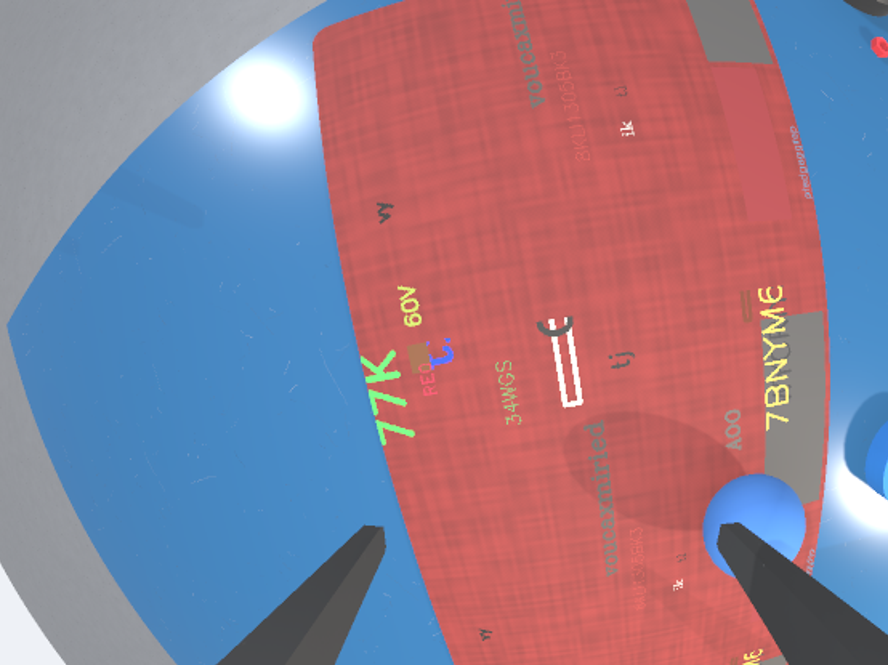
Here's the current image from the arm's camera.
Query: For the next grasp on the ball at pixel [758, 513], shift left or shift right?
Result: Right, that's it.
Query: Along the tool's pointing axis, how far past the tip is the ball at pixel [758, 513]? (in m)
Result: Approx. 0.066m.
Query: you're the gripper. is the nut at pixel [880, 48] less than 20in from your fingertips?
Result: yes
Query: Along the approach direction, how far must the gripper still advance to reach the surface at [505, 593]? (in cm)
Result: Looks like 12.0cm.
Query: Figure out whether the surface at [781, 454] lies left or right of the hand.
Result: That's right.
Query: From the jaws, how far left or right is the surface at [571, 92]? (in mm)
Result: About 15mm right.
